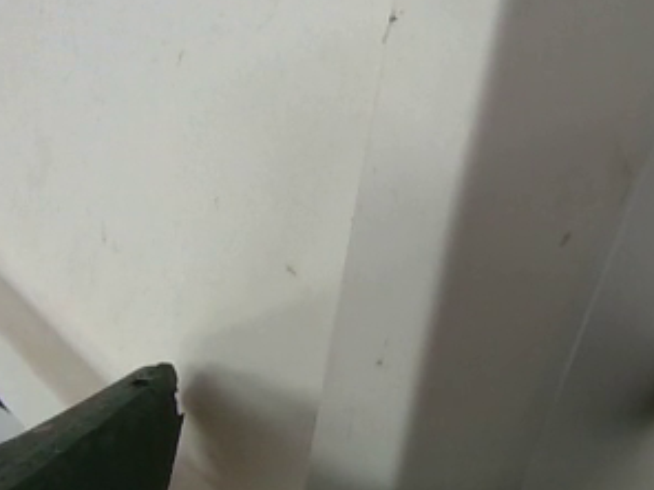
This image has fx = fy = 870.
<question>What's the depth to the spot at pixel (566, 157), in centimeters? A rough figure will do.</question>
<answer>9 centimeters.</answer>
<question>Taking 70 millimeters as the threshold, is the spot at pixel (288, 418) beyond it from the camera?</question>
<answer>Yep.</answer>
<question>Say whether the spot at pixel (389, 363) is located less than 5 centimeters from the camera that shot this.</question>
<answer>Nope.</answer>
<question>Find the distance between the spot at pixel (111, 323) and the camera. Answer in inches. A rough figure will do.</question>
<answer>7 inches.</answer>
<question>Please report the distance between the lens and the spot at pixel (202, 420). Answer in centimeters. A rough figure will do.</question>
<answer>15 centimeters.</answer>
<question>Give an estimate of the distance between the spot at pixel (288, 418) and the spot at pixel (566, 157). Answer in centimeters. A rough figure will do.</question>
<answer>7 centimeters.</answer>
